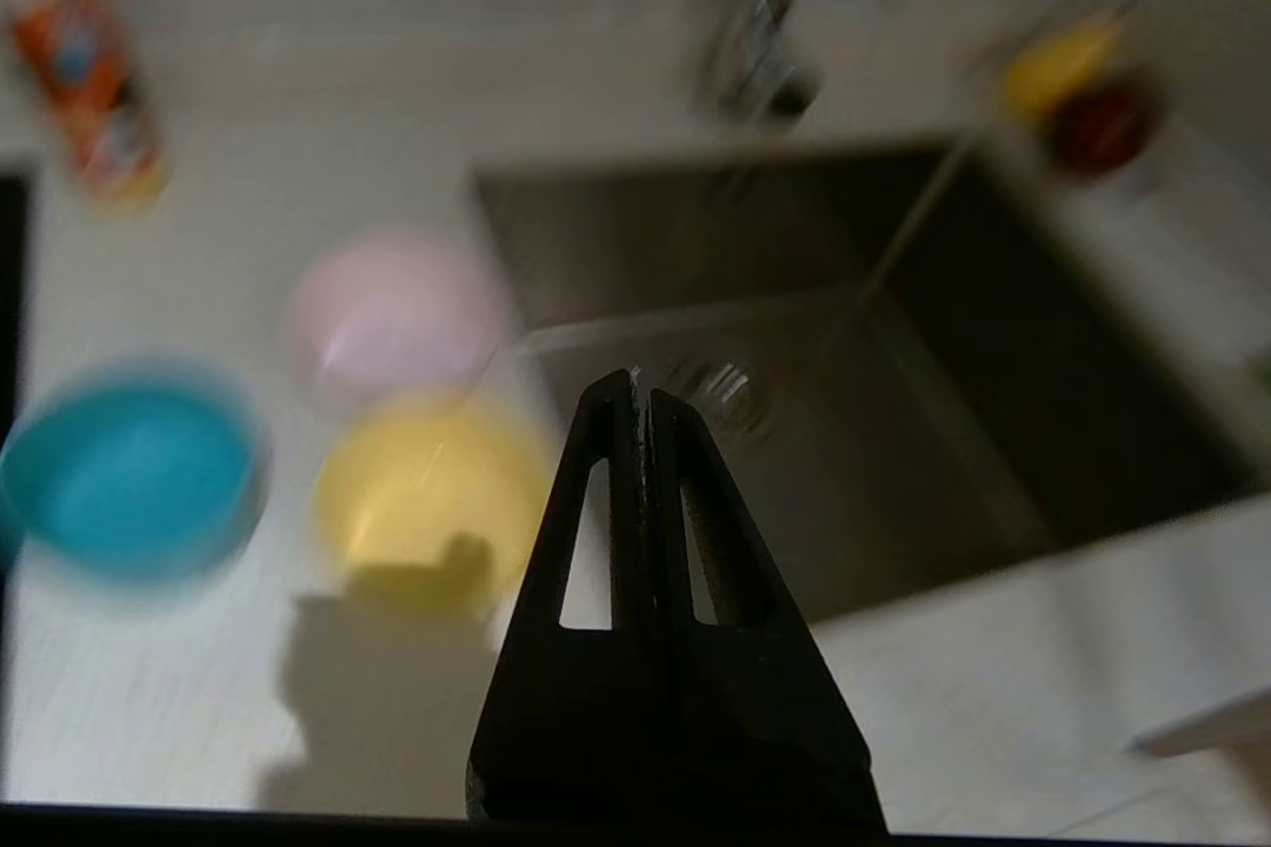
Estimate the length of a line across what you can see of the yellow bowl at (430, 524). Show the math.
Real size ≈ 11.2 cm
Opposite edges: (425, 608), (438, 401)
Size in pixels = √((438 - 425)² + (608 - 401)²) = 207 px
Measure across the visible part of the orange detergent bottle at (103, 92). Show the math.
Real size ≈ 5.1 cm
Opposite edges: (55, 115), (134, 79)
Size in pixels = √((134 - 55)² + (115 - 79)²) = 87 px
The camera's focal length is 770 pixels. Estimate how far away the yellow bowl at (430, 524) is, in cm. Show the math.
Distance = focal length · real size / size in pixels = 770 · 11.2 / 207 = 41.7 cm
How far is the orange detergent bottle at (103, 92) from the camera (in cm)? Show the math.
Distance = focal length · real size / size in pixels = 770 · 5.1 / 87 = 45.1 cm
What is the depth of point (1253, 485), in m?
0.566
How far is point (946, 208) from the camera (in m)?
0.796
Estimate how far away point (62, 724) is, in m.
0.356
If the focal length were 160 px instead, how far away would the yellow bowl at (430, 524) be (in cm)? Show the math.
Distance = focal length · real size / size in pixels = 160 · 11.2 / 207 = 8.7 cm
